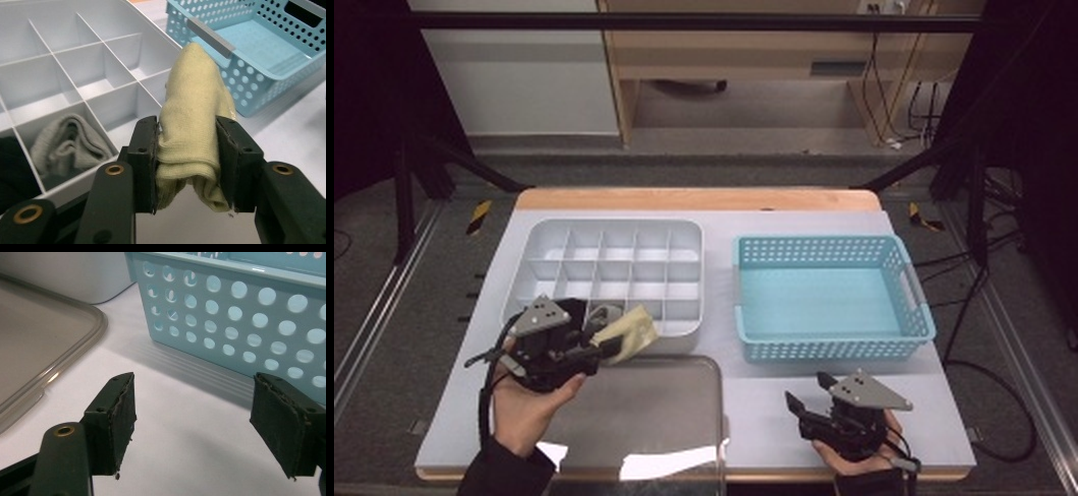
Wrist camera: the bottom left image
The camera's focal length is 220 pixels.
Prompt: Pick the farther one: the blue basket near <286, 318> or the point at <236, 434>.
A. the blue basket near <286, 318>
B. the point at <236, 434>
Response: B.

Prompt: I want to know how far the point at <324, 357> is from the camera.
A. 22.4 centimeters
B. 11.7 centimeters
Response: B.

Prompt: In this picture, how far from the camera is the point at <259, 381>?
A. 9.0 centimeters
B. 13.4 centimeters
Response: A.

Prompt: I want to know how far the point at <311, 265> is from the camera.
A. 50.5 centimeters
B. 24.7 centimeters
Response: B.

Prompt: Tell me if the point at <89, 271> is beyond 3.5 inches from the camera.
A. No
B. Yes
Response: B.

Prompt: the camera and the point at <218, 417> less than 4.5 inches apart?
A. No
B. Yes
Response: A.

